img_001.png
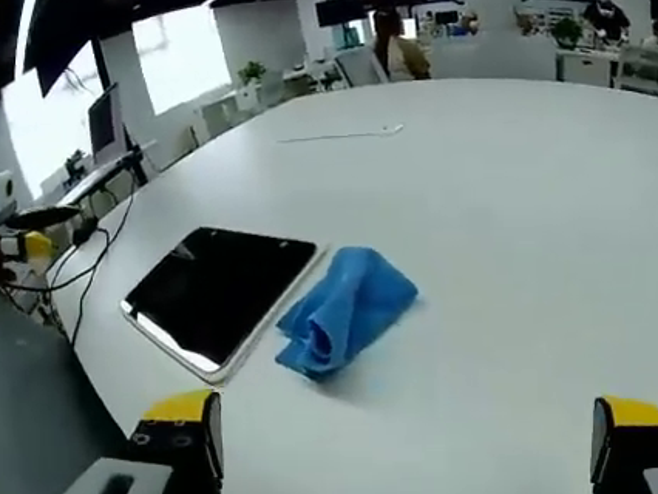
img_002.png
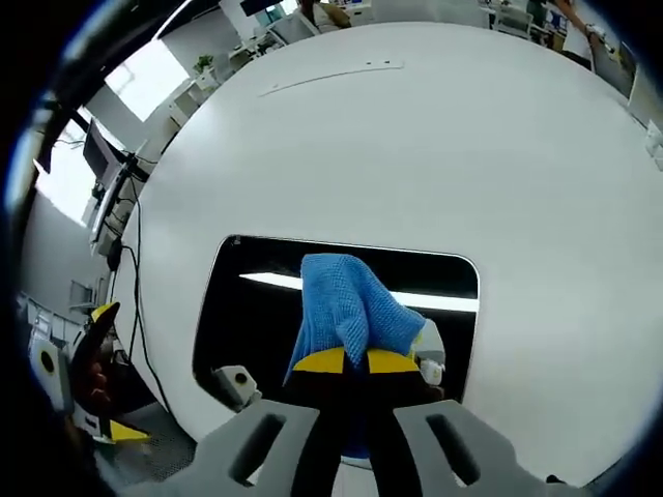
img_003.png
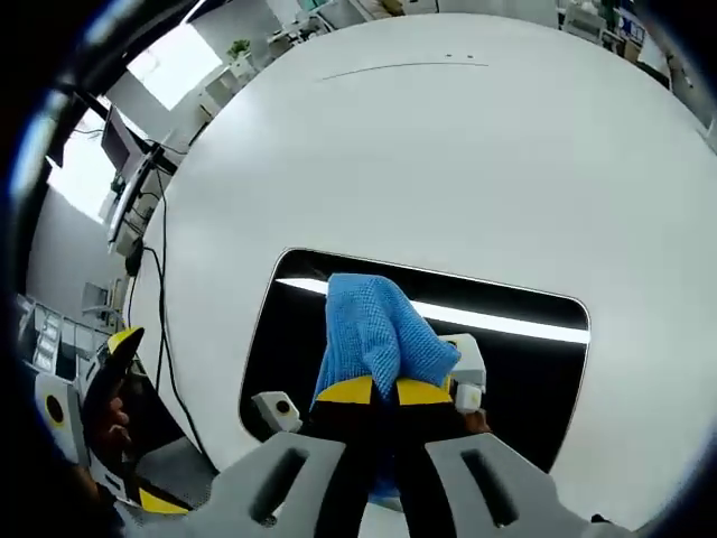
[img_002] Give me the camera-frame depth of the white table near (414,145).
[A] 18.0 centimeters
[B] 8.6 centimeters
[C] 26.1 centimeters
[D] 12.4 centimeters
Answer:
A
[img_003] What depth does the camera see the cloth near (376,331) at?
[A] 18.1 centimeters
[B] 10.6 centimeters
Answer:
B
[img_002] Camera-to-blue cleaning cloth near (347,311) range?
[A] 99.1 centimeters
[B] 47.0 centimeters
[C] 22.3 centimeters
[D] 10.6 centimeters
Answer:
D
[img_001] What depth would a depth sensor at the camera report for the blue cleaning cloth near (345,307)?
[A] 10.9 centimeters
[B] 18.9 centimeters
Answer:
B
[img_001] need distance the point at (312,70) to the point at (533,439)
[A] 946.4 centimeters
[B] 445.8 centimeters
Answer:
B
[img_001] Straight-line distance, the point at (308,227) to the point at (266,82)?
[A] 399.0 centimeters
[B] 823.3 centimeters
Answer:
A
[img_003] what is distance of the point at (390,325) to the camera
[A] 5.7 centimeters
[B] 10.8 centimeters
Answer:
B
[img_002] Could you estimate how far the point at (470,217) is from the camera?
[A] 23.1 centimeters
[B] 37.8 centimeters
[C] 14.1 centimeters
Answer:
C
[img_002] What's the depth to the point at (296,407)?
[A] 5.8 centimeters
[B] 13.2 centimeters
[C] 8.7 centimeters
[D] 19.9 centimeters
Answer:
A
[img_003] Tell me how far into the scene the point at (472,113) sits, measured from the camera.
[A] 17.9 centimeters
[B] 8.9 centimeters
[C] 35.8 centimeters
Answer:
A
